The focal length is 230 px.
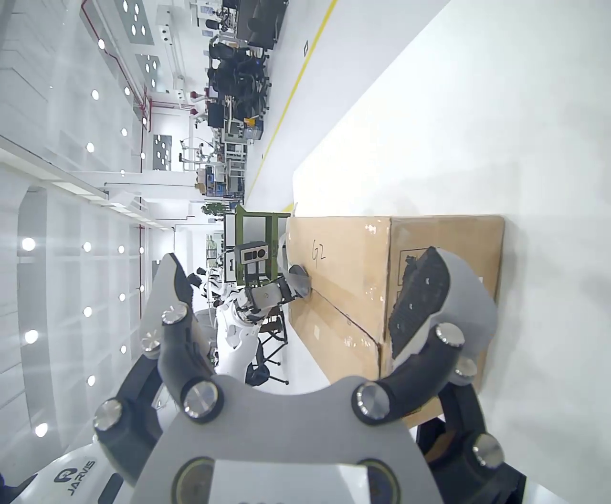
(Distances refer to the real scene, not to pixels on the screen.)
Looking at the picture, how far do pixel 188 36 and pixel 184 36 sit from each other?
0.121 metres

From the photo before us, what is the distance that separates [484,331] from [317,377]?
7.772ft

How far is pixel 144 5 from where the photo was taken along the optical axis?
4.369 m

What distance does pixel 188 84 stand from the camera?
6.040 m

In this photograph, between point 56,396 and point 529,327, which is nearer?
point 529,327

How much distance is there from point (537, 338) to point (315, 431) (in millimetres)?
302

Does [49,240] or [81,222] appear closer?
[49,240]

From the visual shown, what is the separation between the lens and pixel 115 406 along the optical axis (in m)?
0.063

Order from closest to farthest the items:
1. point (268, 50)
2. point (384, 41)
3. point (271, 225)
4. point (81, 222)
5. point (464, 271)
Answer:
point (464, 271)
point (384, 41)
point (271, 225)
point (268, 50)
point (81, 222)

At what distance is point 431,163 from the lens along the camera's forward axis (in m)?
0.330

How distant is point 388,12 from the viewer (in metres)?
1.309

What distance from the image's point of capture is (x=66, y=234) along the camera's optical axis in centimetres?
518.3

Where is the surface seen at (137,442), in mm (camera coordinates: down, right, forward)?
(56, -45, 59)

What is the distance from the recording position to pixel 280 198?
367.2 centimetres

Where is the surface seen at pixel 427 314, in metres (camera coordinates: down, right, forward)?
(0.024, 0.044, 0.075)

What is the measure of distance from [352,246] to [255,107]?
5.085 metres

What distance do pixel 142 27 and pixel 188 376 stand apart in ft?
25.647

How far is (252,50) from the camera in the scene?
423.5 centimetres

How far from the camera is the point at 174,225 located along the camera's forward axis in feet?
24.435

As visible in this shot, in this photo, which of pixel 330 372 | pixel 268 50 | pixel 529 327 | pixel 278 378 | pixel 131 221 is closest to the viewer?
pixel 529 327

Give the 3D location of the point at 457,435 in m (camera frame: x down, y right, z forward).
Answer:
(0.059, 0.050, 0.064)

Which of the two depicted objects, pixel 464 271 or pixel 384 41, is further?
pixel 384 41

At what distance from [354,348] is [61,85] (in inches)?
274.30
